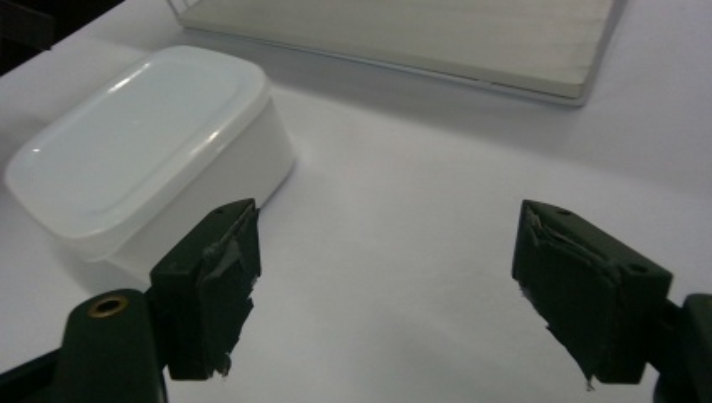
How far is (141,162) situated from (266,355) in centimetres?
10.7

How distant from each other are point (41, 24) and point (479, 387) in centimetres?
34.3

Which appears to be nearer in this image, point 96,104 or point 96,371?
point 96,371

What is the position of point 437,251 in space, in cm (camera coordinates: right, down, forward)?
(4.0, 2.5, 18.0)

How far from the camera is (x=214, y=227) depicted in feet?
0.269

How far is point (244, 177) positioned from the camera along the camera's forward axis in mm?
196

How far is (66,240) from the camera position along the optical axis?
149mm

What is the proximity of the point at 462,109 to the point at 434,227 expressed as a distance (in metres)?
0.088

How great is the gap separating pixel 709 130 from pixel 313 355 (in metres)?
0.229

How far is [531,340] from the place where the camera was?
0.149 m

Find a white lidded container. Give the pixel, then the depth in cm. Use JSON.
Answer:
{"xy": [143, 143], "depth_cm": 17.7}

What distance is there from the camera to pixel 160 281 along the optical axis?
2.56 inches

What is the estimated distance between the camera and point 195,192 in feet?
0.562

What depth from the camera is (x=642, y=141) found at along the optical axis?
0.191 metres

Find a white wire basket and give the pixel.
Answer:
(403, 34)

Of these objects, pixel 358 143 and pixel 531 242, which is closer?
pixel 531 242

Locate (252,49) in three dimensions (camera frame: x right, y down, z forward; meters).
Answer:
(-0.094, -0.140, 0.335)

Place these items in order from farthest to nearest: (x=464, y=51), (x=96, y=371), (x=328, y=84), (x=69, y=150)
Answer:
1. (x=328, y=84)
2. (x=464, y=51)
3. (x=69, y=150)
4. (x=96, y=371)

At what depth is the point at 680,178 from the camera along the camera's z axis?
6.90 inches
